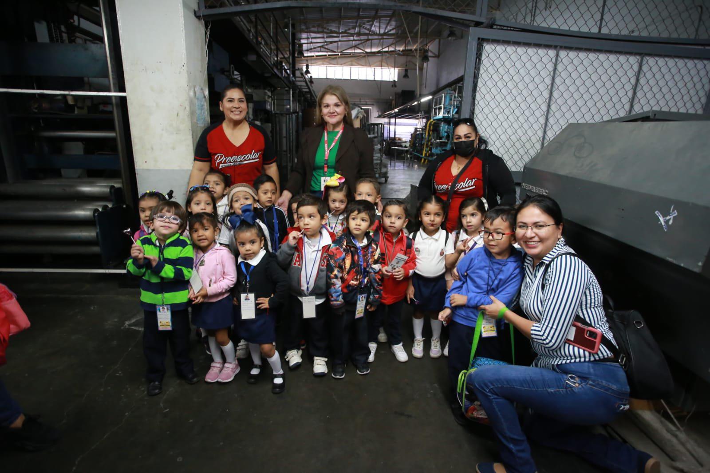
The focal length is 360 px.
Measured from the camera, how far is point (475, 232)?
2486mm

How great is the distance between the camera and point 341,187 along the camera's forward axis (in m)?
2.56

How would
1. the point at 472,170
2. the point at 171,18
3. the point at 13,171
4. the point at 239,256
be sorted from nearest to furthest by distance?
the point at 239,256, the point at 472,170, the point at 171,18, the point at 13,171

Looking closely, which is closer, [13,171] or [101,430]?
[101,430]

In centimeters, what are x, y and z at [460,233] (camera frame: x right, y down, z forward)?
(75, -2, 261)

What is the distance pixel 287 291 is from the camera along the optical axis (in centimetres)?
234

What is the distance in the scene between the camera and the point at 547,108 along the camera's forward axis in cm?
375

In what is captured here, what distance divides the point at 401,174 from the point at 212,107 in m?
7.87

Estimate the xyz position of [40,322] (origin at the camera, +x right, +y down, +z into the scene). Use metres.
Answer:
(-2.64, 0.72, 3.06)

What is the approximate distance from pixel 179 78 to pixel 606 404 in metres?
3.96

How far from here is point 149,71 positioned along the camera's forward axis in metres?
3.43

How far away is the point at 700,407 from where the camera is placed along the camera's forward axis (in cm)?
187

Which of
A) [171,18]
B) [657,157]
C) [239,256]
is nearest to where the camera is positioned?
[657,157]

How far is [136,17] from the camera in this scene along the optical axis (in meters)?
3.30

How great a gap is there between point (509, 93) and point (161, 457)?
4008mm

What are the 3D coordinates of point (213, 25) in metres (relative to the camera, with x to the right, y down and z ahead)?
(-2.12, -3.17, 5.48)

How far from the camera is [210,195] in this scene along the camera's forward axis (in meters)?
2.48

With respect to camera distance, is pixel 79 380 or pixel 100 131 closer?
pixel 79 380

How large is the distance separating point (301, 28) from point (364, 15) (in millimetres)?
2764

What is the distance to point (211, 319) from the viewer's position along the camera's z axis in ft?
7.41

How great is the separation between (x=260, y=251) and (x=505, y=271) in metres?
1.43

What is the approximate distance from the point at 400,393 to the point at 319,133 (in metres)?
1.95

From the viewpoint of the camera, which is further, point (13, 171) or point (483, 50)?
point (13, 171)
